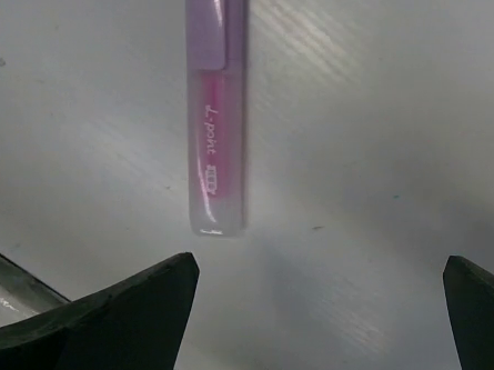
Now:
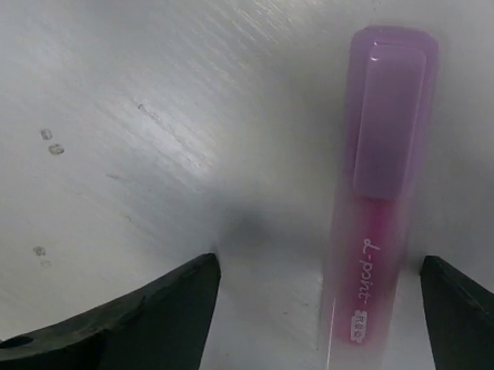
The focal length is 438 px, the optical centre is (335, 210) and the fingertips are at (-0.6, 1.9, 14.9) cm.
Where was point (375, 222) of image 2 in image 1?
[211, 92]
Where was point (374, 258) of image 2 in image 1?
[215, 120]
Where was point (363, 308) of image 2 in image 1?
[213, 162]
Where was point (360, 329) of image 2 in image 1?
[212, 181]
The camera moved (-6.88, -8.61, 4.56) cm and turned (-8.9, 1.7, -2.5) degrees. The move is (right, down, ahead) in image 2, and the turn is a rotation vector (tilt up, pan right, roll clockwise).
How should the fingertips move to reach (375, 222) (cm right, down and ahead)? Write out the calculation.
Match in image 1: (211, 92)
Lens distortion: small
Without the rotation = (211, 92) rotated by (8.9, -1.7, 2.5) degrees = (196, 8)
Disparity in y = 8 - 222 = -214 px
Pixels from centre = 8 - 210 = -202 px
Depth = (focal length * move down - pixels from centre * move ahead) / disparity = (438 * (-8.61) - (-202) * 4.56) / (-214) = (-3771.18 - (-921.12)) / (-214) = -2850.06 / (-214) = 13.3 cm
Right of the camera = (x - centre x) * depth / focal length = (375 - 335) * 13.3 / 438 = 1.2 cm
Down from the camera = (y - centre y) * depth / focal length = (222 - 210) * 13.3 / 438 = 0.4 cm
Offset = (right, down, depth) - fingertips = (1.2, 0.4, 13.3) - (-0.6, 1.9, 14.9) = (1.8, -1.5, -1.6) cm
If I closed now, would that point be between the fingertips? no
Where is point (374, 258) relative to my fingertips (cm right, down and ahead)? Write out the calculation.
Match in image 1: (215, 120)
Lens distortion: small
Without the rotation = (215, 120) rotated by (8.9, -1.7, 2.5) degrees = (201, 39)
Disparity in y = 39 - 258 = -219 px
Pixels from centre = 39 - 210 = -171 px
Depth = (focal length * move down - pixels from centre * move ahead) / disparity = (438 * (-8.61) - (-171) * 4.56) / (-219) = (-3771.18 - (-779.76)) / (-219) = -2991.42 / (-219) = 13.7 cm
Right of the camera = (x - centre x) * depth / focal length = (374 - 335) * 13.7 / 438 = 1.2 cm
Down from the camera = (y - centre y) * depth / focal length = (258 - 210) * 13.7 / 438 = 1.5 cm
Offset = (right, down, depth) - fingertips = (1.2, 1.5, 13.7) - (-0.6, 1.9, 14.9) = (1.8, -0.4, -1.2) cm
If I closed now, would that point be between the fingertips? maybe
